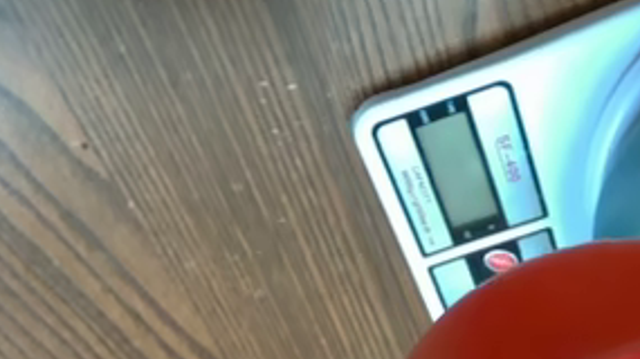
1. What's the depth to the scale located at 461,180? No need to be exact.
Roughly 290 mm
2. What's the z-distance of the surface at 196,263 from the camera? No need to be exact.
Roughly 316 mm
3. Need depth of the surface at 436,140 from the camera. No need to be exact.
Roughly 280 mm
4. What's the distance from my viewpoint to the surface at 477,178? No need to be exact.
Roughly 289 mm
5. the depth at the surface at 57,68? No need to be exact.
Roughly 270 mm
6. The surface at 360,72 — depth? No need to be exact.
Roughly 283 mm
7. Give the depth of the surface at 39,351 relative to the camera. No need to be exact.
Roughly 328 mm
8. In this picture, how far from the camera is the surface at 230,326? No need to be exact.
Roughly 335 mm
